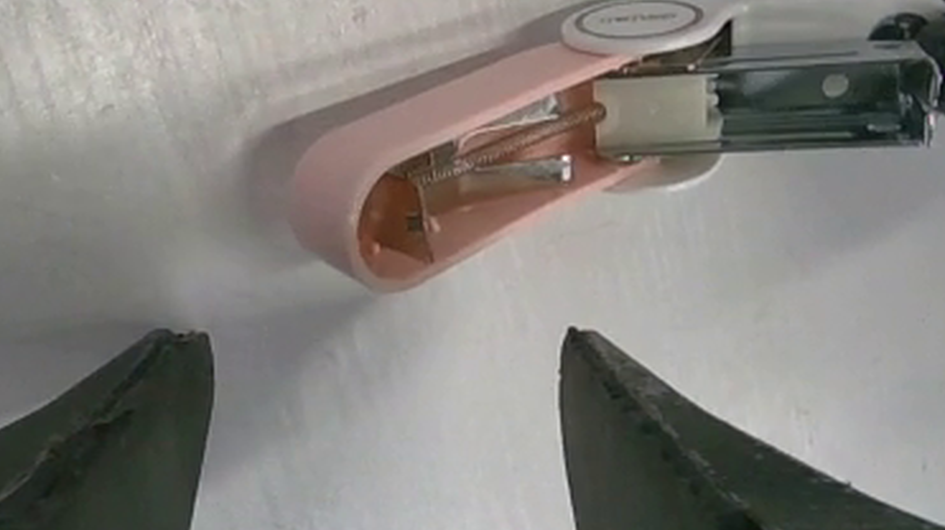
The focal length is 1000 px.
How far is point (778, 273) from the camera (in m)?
0.218
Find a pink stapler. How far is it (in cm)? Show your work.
Location: (658, 87)
Edges: (291, 203), (914, 29)
Span in the image = sqrt((914 - 291)^2 + (203 - 29)^2) = 647 px
Real span: about 10.5 cm
Depth = focal length * real span / span in the image = 1000 * 10.5 / 647 = 16.2 cm
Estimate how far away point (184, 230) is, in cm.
15.3
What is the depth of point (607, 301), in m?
0.196
